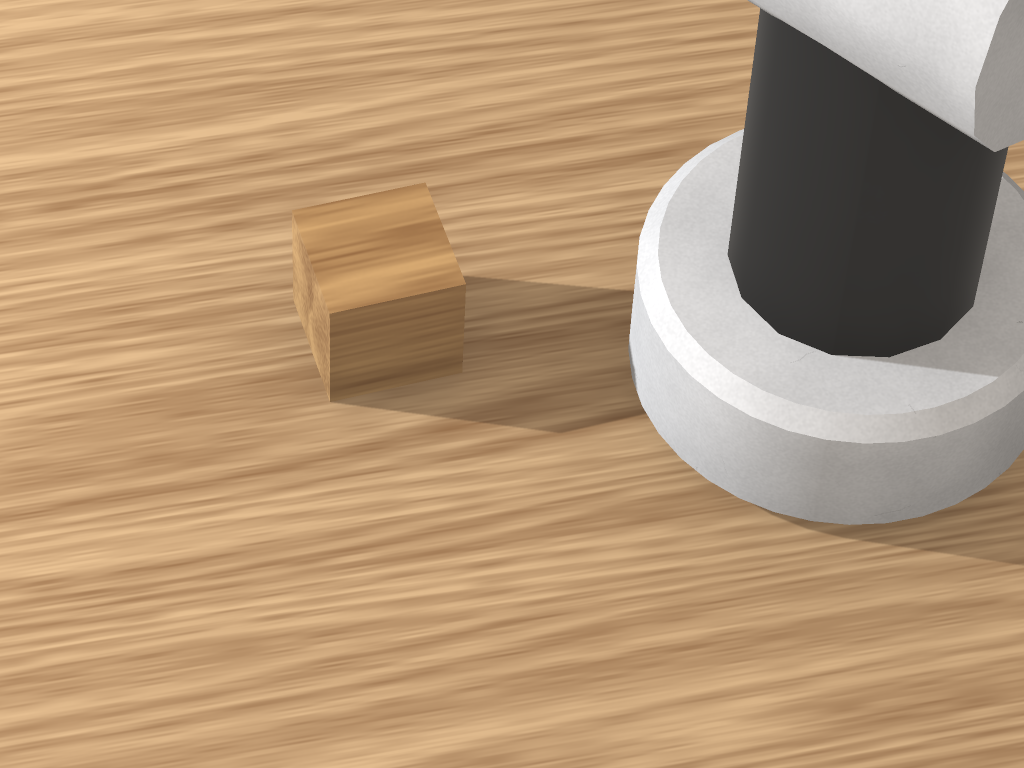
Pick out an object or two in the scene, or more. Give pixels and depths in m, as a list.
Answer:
- block (378, 291): 0.711 m

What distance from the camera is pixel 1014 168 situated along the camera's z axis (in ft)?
2.551

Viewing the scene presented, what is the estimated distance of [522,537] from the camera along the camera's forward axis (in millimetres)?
709

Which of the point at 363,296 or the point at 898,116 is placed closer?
the point at 898,116

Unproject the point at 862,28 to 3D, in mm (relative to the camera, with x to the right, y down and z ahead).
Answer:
(61, -62, 613)

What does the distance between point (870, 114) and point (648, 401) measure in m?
0.103

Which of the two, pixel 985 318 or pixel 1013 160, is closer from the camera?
pixel 985 318

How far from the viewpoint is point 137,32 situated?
79.3cm

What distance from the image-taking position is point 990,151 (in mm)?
662

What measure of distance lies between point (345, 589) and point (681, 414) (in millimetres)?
77

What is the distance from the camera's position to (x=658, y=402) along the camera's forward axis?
71.6cm

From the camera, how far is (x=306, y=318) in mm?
735

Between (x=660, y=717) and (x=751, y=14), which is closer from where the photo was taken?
(x=660, y=717)

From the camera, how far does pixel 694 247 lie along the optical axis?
713 mm

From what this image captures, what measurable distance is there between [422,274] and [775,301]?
7.3cm

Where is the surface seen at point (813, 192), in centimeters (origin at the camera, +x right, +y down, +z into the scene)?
(5.7, -3.6, 66.5)

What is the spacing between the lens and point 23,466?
0.716 m

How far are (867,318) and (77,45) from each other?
0.678ft
